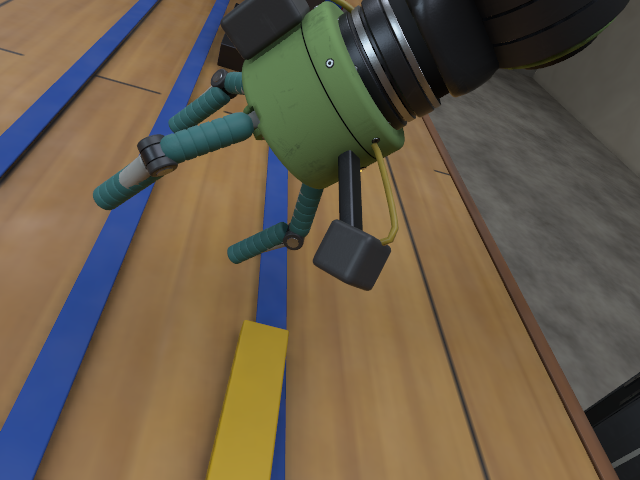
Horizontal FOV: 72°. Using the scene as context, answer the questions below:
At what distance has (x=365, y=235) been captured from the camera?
0.188 m

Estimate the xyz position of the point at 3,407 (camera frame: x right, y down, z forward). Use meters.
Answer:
(-0.202, 0.107, 0.280)

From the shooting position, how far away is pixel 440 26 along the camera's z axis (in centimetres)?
18.7

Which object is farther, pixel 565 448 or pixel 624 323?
pixel 624 323

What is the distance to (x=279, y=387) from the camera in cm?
33.3

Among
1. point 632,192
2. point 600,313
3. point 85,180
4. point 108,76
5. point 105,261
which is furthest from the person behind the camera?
point 632,192

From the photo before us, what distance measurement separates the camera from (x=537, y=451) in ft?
1.279

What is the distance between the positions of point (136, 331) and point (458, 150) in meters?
3.119

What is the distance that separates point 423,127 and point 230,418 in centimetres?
72.7

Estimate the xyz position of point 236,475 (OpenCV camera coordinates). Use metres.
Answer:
(-0.053, 0.149, 0.278)

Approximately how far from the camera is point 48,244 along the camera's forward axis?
0.382m

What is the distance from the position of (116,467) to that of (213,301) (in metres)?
0.151

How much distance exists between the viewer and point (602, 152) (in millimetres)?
4363

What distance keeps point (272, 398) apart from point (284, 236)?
12.6 centimetres

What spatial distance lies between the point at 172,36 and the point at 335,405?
2.409 feet

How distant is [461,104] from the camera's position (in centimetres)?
400.6

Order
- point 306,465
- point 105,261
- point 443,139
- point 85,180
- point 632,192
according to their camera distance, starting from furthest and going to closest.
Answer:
point 632,192 > point 443,139 > point 85,180 > point 105,261 > point 306,465

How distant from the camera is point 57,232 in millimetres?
395

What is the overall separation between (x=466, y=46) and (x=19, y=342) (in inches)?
13.47

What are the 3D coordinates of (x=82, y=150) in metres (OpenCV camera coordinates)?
(-0.264, -0.100, 0.489)

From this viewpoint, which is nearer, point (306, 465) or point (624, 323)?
point (306, 465)

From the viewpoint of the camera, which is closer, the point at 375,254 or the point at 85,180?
the point at 375,254

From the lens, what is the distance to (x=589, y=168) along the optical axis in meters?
3.848
